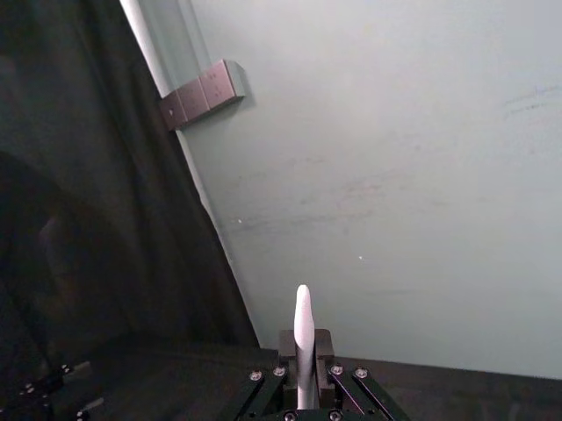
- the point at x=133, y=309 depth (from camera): 0.932 m
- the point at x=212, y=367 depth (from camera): 0.605 m
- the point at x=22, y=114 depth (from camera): 0.801 m
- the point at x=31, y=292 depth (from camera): 0.796 m
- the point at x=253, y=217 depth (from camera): 0.941 m
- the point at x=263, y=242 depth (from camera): 0.948 m
